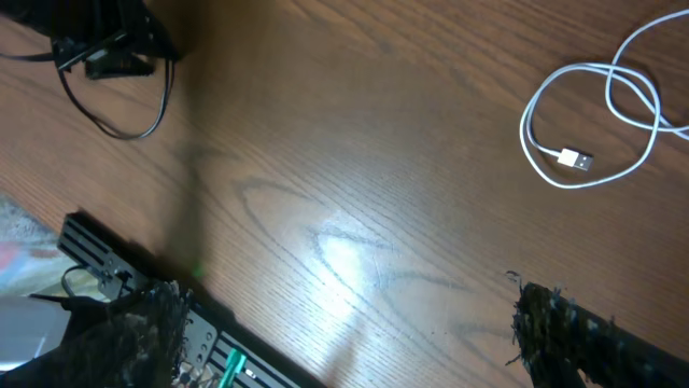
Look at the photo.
1. Left/right offset of the grey-white connector located at (577, 161) with respect to the end effector (inches)?
right by 8.5 in
2. What advance is still needed to bring the fingertips level with the grey-white connector located at (577, 161) (inches)?
9.1 in
